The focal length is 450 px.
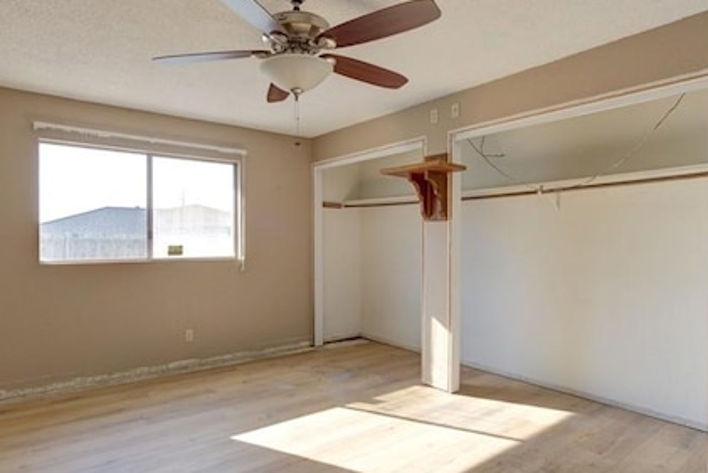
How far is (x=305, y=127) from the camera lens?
487 cm

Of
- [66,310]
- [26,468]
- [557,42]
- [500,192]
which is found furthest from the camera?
[500,192]

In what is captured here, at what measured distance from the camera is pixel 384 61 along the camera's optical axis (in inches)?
122

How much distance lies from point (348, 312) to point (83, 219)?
10.6 ft

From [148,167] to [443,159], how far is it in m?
2.70

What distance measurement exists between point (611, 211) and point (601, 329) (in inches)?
36.5

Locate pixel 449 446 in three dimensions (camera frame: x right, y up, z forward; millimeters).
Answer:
(572, -1278, 2771)

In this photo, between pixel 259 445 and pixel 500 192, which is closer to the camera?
pixel 259 445

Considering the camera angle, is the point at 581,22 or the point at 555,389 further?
the point at 555,389

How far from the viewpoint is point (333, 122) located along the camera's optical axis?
15.4ft

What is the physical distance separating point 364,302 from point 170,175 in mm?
2844

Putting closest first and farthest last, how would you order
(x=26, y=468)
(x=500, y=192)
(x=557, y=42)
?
(x=26, y=468), (x=557, y=42), (x=500, y=192)

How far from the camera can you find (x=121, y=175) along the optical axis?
158 inches

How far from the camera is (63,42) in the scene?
8.77ft

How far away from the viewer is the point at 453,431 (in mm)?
2991

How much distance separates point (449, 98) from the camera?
151 inches

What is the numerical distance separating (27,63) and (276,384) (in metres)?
3.06

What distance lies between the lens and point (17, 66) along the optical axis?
301 centimetres

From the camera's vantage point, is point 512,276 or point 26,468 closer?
point 26,468

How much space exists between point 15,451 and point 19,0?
2.52 meters

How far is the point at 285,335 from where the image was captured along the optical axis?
5.09 m

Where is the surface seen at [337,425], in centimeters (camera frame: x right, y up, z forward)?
(-12, -128, 305)

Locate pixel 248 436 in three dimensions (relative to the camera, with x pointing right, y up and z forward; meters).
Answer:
(-0.69, -1.29, 2.84)
